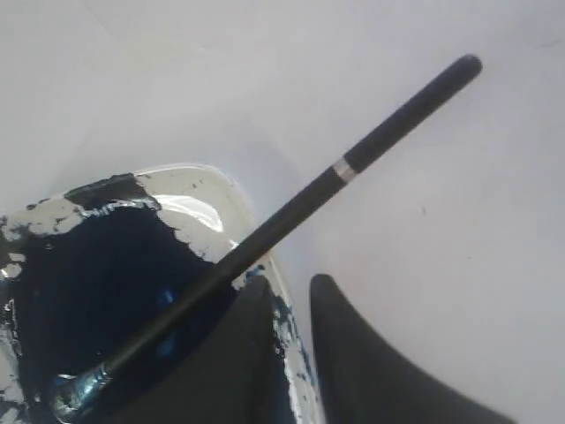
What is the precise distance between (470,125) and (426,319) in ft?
0.28

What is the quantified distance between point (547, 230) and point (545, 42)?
0.238ft

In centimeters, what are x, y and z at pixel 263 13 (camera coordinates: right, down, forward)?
(-0.9, -9.2, 22.6)

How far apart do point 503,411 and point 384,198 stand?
0.10m

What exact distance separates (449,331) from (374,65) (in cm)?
12.1

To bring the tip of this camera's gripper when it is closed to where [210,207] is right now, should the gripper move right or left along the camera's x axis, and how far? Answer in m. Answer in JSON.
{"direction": "left", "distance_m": 0.039}

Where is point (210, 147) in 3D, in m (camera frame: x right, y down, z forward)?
(-0.040, -0.025, 0.242)

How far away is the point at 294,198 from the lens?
217 mm

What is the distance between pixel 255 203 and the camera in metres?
0.23

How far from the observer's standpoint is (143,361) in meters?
0.24

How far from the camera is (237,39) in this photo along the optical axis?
0.766 feet

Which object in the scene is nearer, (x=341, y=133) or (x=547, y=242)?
(x=547, y=242)

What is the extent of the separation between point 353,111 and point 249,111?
0.06 m

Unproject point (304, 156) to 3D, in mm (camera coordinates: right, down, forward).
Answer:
(11, -18, 216)

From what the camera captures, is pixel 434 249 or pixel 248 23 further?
pixel 248 23

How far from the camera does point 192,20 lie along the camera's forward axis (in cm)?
24.7

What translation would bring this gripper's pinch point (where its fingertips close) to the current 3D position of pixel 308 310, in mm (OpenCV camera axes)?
(12, 24, 93)

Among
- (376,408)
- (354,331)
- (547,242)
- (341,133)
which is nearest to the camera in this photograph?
(376,408)

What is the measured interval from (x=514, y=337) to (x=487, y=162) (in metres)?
0.07

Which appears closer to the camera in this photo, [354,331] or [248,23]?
[354,331]

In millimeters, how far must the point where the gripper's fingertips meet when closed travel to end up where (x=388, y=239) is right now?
91

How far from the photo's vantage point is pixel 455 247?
185 millimetres

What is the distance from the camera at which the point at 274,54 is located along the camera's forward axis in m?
0.22

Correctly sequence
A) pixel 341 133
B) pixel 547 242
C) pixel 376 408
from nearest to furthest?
1. pixel 376 408
2. pixel 547 242
3. pixel 341 133

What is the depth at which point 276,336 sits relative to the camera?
20.8cm

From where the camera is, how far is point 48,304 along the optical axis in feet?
0.86

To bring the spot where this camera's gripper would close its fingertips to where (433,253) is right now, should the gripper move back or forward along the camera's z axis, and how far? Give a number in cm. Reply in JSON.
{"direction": "forward", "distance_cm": 6.8}
